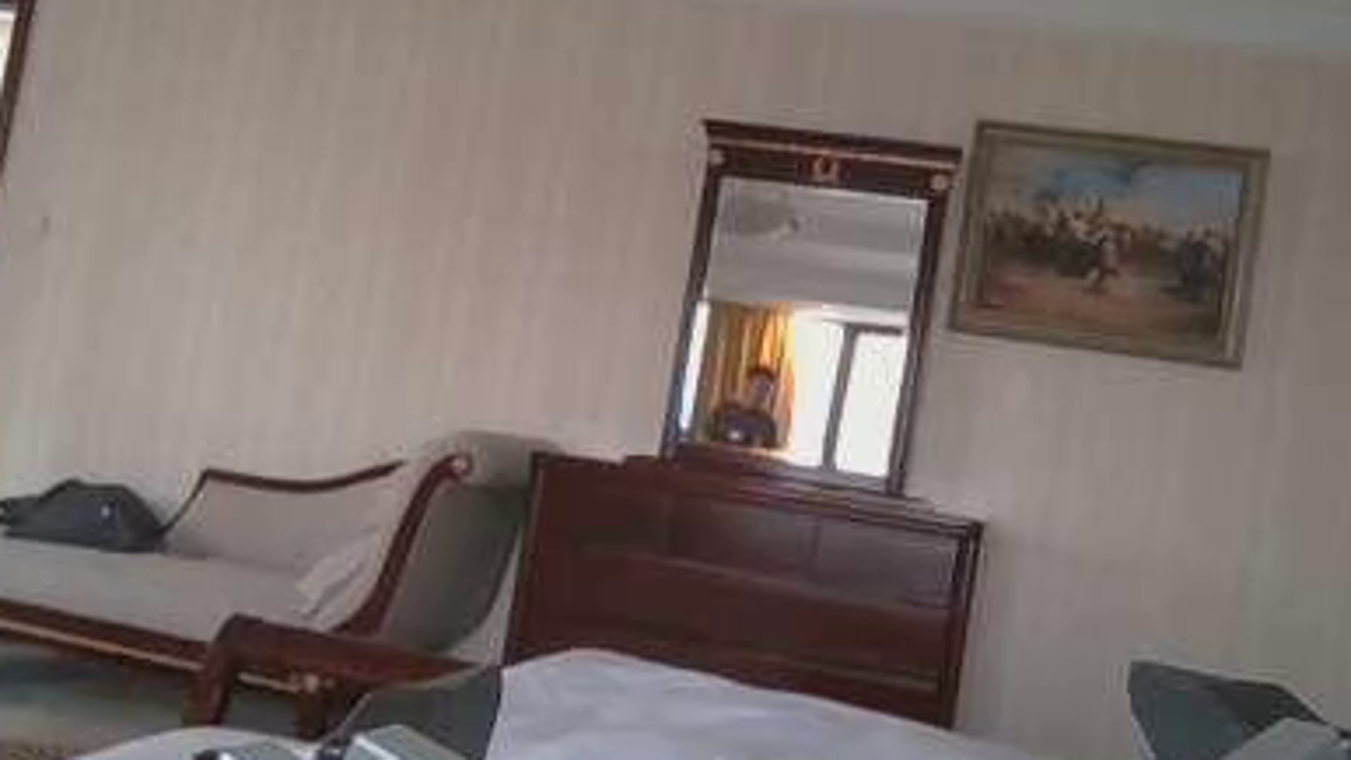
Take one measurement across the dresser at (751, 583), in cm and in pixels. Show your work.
Physical span ≈ 109.8 cm
Endpoints: (521, 549), (968, 616)
Span in pixels = √((968 − 521)² + (616 − 549)²) = 452 px
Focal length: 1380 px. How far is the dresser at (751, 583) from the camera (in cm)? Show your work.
Distance = focal length × physical span ÷ span in pixels = 1380 × 109.8 ÷ 452 = 335.2 cm
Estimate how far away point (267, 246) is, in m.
4.06
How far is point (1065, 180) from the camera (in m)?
3.68
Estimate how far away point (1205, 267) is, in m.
3.60
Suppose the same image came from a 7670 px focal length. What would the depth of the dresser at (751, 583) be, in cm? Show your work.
Distance = focal length × physical span ÷ span in pixels = 7670 × 109.8 ÷ 452 = 1863.2 cm
